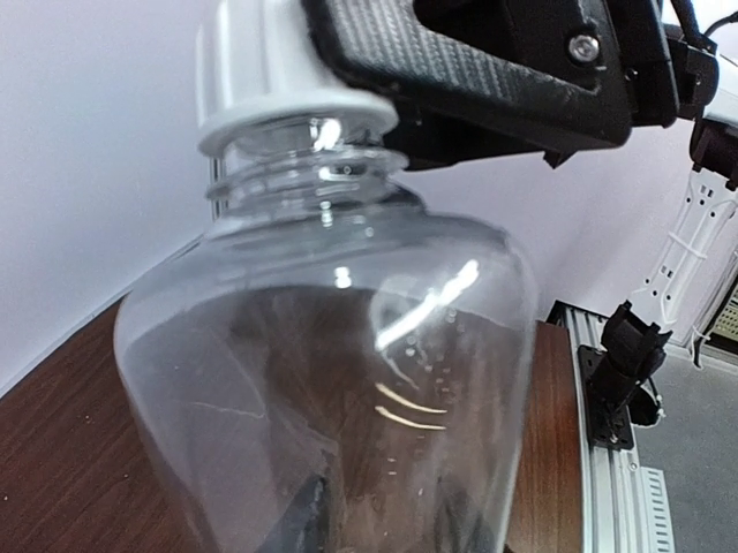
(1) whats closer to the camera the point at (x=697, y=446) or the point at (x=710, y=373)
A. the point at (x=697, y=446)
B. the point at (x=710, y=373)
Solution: A
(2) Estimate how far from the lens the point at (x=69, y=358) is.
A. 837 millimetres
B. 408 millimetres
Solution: B
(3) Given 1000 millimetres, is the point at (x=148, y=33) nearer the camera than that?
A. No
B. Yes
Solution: B
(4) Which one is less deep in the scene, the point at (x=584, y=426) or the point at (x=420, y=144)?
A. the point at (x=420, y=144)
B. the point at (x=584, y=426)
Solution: A
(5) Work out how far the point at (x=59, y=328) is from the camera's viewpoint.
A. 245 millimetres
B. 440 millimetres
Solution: B
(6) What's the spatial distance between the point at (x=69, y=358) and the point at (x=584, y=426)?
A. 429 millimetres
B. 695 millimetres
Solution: B
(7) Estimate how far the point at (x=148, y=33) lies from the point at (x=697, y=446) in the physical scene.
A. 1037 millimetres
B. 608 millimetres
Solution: A
